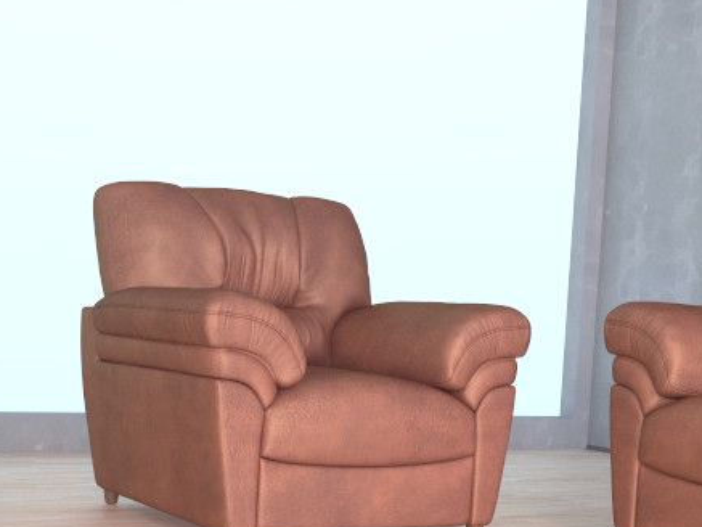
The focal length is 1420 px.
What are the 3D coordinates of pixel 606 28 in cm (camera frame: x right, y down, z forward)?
(113, -104, 644)

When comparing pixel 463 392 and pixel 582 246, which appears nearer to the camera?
pixel 463 392

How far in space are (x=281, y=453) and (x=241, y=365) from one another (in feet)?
0.78

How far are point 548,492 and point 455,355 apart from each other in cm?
136

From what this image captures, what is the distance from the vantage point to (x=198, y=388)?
3355mm

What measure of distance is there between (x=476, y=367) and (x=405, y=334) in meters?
0.25

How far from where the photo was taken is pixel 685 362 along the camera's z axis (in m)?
3.52

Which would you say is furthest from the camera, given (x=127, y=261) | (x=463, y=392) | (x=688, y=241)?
(x=688, y=241)

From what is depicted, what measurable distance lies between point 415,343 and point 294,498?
0.60 meters

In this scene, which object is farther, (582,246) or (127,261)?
(582,246)

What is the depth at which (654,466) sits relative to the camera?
3536mm

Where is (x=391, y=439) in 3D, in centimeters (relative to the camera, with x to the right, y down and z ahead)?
(10, 43, 349)

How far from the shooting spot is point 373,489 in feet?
11.5

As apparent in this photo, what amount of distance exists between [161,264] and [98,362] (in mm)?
321

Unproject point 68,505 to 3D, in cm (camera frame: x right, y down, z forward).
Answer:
(-79, 67, 394)

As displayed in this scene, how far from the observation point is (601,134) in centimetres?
644

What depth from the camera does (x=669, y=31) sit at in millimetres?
6169

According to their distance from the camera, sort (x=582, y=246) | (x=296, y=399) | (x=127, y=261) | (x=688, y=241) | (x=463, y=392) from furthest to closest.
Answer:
(x=582, y=246)
(x=688, y=241)
(x=127, y=261)
(x=463, y=392)
(x=296, y=399)

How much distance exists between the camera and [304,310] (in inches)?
161

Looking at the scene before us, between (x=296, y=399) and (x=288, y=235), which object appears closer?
(x=296, y=399)

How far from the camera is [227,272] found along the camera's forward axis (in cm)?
399

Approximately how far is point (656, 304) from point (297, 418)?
1002 millimetres

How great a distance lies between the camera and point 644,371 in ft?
11.9
